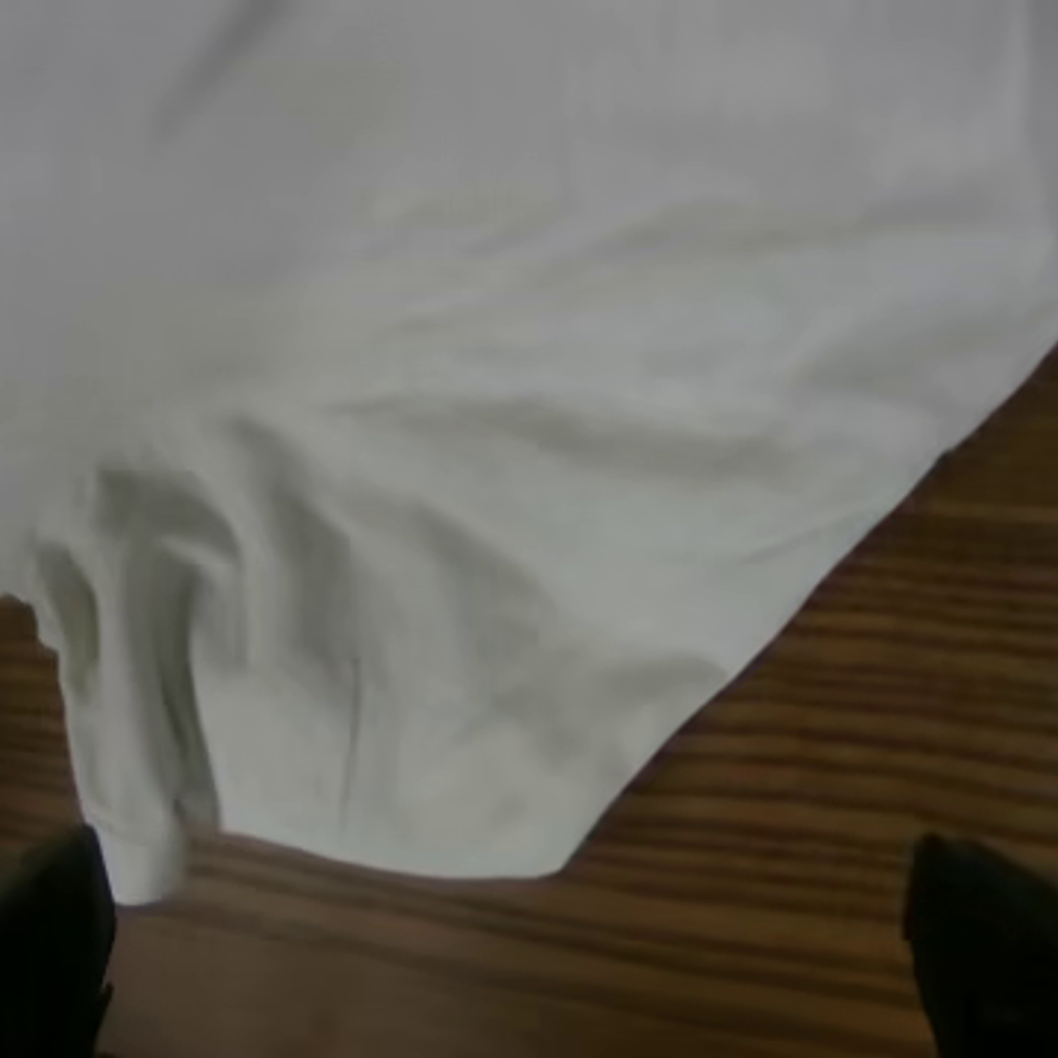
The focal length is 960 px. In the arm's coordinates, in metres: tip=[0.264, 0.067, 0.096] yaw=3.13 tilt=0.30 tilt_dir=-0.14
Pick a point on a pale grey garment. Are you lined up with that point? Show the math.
Pale grey garment: pixel (392, 342)
Where the gripper would land: (686, 514)
Offset right in the picture ≈ -0.062 m
Offset up in the picture ≈ 0.029 m
Picture right, in the arm's axes = (cos(yaw), sin(yaw)) = (cos(3.13), sin(3.13)) = (-1.000, 0.012)
Picture up, in the arm's axes = (-sin(yaw), cos(yaw)) = (-0.012, -1.000)
Move = offset right * picture right + offset up * picture up = -0.062 * (-1.000, 0.012) + 0.029 * (-0.012, -1.000) = (0.062, -0.030) m
Target = tip + move = (0.264, 0.067) + (0.062, -0.030) = (0.326, 0.037) m
Distance to move = sqrt(0.062^2 + (-0.030)^2) = 0.069 m
Lined up (within 0.02 m)? 0.069 >= 0.02, so no
